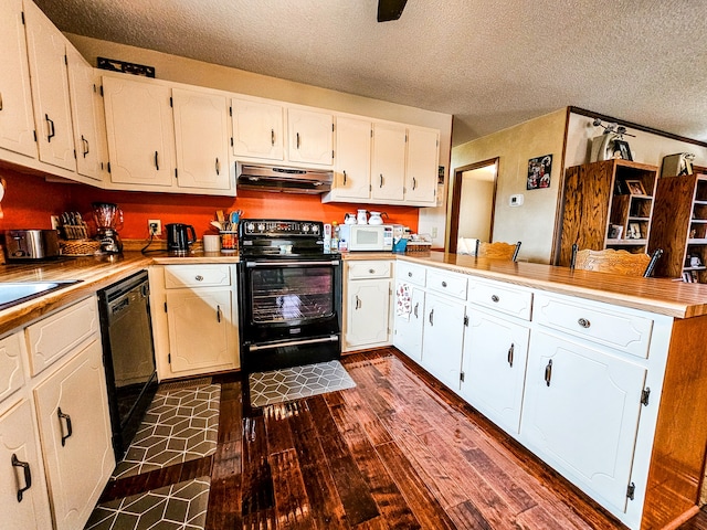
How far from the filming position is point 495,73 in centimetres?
241

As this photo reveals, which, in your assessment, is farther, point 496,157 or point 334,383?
point 496,157

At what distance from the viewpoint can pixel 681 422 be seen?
106cm

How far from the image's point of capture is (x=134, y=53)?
7.23 ft

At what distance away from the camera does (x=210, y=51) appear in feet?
7.27

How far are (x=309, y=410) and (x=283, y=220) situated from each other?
4.65 feet

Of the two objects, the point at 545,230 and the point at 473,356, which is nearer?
the point at 473,356

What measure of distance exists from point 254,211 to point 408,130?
5.50 ft

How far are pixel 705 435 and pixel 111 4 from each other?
3.71 meters

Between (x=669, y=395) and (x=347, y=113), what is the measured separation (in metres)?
2.85

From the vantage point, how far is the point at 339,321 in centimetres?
241

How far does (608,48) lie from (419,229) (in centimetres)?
202

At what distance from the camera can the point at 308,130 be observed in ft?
8.07

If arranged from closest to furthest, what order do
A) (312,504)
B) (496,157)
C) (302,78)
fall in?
(312,504) → (302,78) → (496,157)

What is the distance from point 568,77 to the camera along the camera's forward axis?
96.7 inches

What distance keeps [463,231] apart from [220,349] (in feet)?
18.1

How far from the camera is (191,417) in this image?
1.70 m

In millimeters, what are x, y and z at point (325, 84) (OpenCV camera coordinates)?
(-263, -1689, 2674)

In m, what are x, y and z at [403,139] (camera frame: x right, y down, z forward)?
(0.49, -1.23, 2.80)

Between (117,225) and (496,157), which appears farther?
(496,157)

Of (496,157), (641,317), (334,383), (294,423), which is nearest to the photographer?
(641,317)

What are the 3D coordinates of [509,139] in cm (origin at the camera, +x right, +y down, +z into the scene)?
(202, -162, 370)

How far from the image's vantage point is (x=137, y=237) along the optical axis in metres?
2.36
